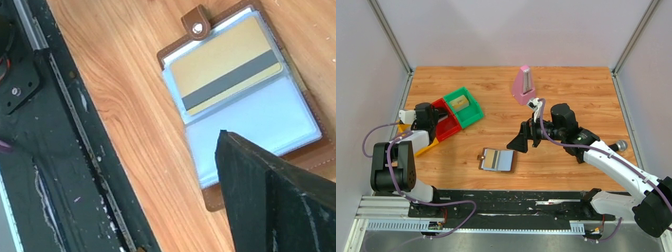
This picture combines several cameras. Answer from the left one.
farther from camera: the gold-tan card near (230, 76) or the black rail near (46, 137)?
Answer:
In terms of distance to the camera, between the gold-tan card near (230, 76) and the black rail near (46, 137) the larger belongs to the black rail.
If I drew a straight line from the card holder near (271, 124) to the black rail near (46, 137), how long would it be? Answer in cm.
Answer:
The straight-line distance between the card holder near (271, 124) and the black rail near (46, 137) is 25.3 centimetres.
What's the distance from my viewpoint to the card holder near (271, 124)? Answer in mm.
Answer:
Measured from the camera, the card holder near (271, 124) is 295 millimetres away.
